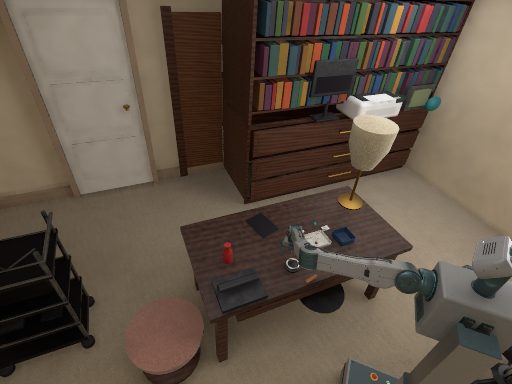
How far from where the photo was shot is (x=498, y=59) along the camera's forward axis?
3.205 m

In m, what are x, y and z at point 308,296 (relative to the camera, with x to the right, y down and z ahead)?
(0.385, 0.766, 2.169)

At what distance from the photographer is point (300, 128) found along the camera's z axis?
3235 millimetres

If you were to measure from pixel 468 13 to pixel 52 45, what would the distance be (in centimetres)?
430.3

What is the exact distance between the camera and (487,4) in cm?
319.5

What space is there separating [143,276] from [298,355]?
1.548m

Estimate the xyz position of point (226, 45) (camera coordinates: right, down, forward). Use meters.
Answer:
(-0.311, -1.547, 3.122)

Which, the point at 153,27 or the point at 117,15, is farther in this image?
the point at 153,27

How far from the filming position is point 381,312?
2.641 m

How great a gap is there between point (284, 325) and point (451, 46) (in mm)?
3592

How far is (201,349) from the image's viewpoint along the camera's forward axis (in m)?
2.304

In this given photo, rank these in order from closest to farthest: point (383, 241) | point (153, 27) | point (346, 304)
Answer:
point (383, 241), point (346, 304), point (153, 27)

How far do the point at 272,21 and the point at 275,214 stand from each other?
1608 mm

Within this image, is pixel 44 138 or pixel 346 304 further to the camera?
pixel 44 138

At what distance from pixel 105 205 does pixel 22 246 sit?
1.657 metres

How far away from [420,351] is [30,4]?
4.280 m

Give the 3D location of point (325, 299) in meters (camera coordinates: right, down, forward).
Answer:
(0.507, 0.784, 2.158)

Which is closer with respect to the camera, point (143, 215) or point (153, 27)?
point (153, 27)

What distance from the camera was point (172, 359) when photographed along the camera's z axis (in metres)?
1.887

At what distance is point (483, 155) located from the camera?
3541mm

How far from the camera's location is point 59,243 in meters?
2.067

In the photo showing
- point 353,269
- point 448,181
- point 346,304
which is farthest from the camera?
point 448,181

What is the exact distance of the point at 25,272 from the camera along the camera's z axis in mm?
1754
